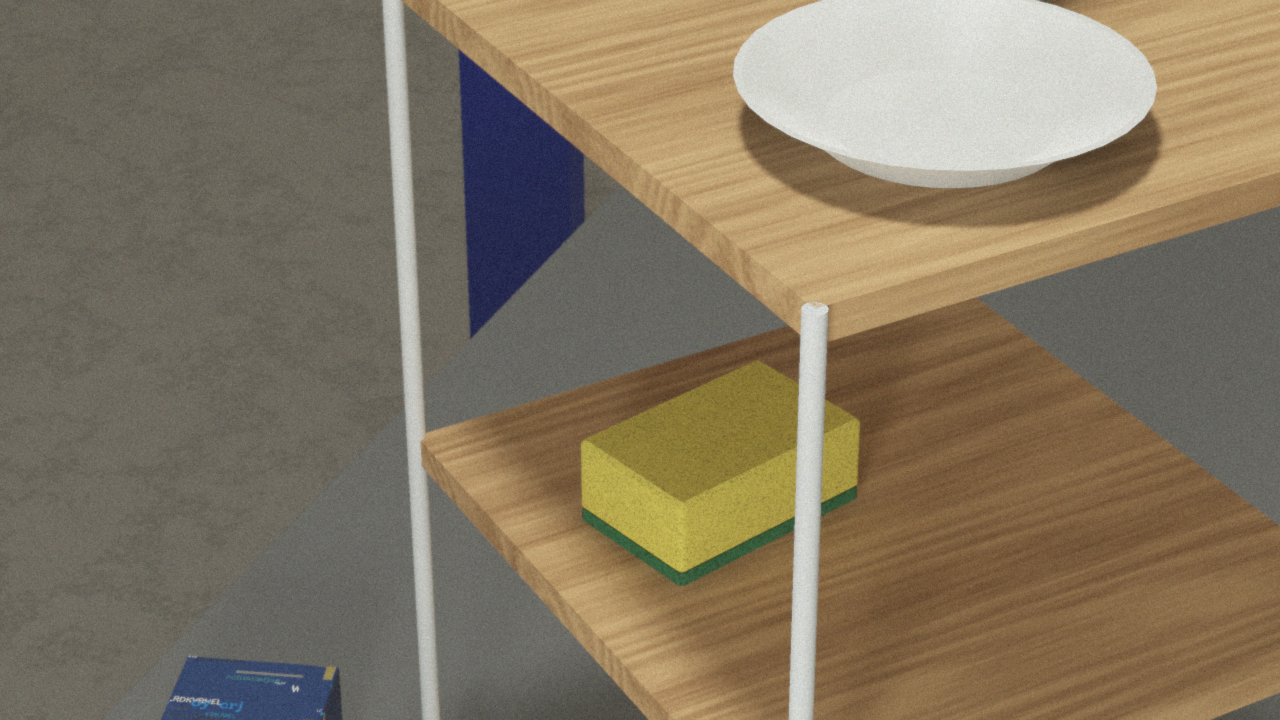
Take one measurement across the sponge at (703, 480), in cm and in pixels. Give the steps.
Actual size ≈ 7.4 cm
Endpoints: (667, 401), (738, 557)
Size in pixels = √((738 − 667)² + (557 − 401)²) = 171 px
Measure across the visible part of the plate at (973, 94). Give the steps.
Actual size ≈ 14.1 cm
Endpoints: (740, 94), (1154, 94)
Size in pixels = 1154 − 740 = 414 px
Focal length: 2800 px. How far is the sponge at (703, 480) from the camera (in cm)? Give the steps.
Distance from the camera = focal length × actual size ÷ size in pixels = 2800 × 7.4 ÷ 171 = 121.2 cm
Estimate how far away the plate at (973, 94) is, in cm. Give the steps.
Distance from the camera = focal length × actual size ÷ size in pixels = 2800 × 14.1 ÷ 414 = 95.4 cm
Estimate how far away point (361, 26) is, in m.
4.393
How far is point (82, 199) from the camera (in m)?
3.904
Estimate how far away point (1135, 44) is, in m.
1.037
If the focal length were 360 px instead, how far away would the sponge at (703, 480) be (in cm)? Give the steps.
Distance from the camera = focal length × actual size ÷ size in pixels = 360 × 7.4 ÷ 171 = 15.6 cm
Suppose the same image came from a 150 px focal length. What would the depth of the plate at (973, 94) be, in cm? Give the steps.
Distance from the camera = focal length × actual size ÷ size in pixels = 150 × 14.1 ÷ 414 = 5.1 cm
